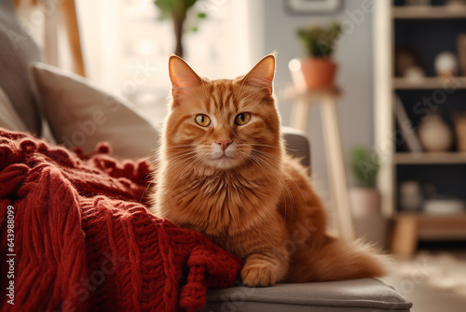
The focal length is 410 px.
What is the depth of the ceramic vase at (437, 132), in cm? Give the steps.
Edges: (434, 112), (434, 152)
Physical size ≈ 29.6 cm
Apparent size = 152 - 112 = 40 px
Distance = focal length · physical size / apparent size = 410 · 29.6 / 40 = 303.4 cm
